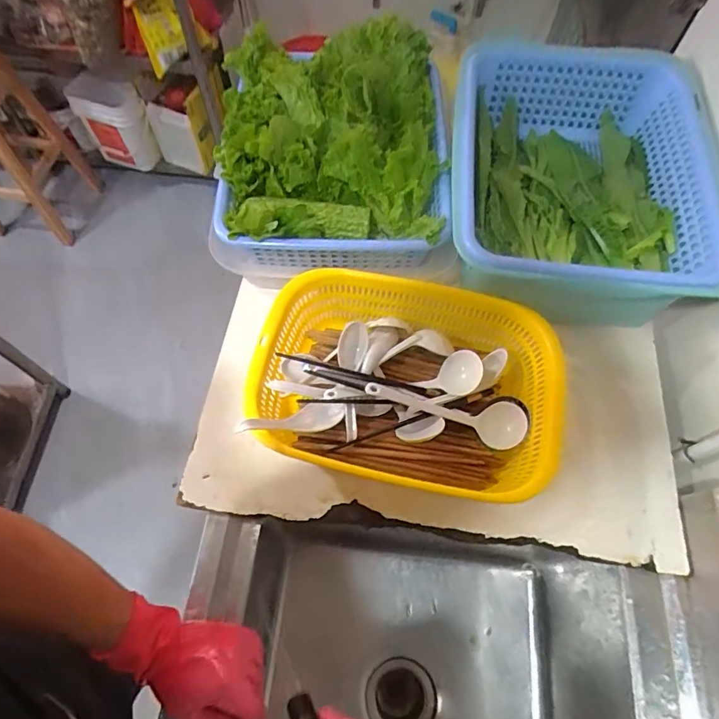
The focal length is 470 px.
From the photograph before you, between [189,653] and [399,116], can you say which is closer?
[189,653]

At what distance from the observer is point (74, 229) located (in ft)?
5.82

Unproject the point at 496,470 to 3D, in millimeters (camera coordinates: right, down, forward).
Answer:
(172, 140, 585)

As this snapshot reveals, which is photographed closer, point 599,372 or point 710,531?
point 710,531

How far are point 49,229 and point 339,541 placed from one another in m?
1.64

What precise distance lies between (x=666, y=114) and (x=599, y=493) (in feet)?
1.86

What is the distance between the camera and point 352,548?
79.8 cm

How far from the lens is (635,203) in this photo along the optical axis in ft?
2.31

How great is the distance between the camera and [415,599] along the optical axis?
2.609ft

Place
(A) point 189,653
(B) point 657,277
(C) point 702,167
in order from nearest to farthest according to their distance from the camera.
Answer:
(A) point 189,653, (B) point 657,277, (C) point 702,167

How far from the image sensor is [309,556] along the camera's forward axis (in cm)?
78.6

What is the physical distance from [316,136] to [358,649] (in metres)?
0.82

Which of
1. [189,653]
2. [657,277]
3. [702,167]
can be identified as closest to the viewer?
[189,653]

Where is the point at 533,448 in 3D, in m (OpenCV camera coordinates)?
(0.208, 0.107, 0.559)

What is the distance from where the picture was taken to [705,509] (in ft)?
1.87

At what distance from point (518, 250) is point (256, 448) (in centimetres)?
43.5

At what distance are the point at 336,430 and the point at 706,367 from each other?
0.51 meters

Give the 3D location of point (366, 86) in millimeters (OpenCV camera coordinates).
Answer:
(10, -392, 690)

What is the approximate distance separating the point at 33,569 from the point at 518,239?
0.64 metres

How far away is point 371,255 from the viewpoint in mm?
666

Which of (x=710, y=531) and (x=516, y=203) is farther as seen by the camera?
(x=516, y=203)

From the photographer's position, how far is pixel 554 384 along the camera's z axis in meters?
0.55

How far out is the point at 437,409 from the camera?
0.59m
